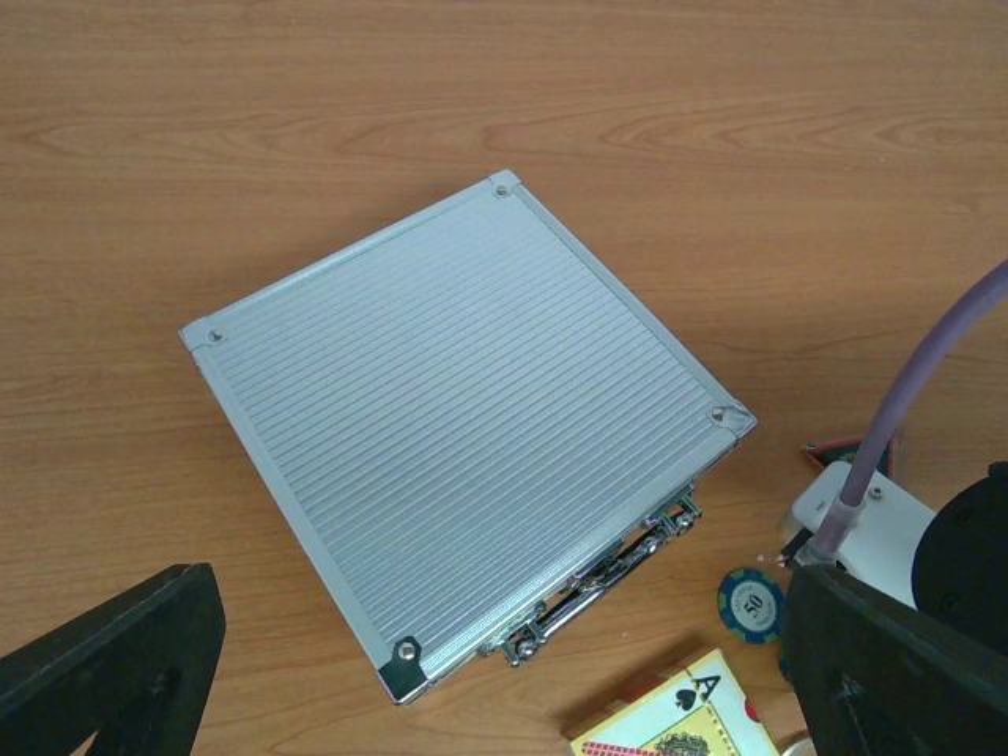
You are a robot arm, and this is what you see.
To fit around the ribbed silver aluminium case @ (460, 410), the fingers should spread 20.0 centimeters.
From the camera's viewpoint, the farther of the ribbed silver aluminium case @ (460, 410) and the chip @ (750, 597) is the chip.
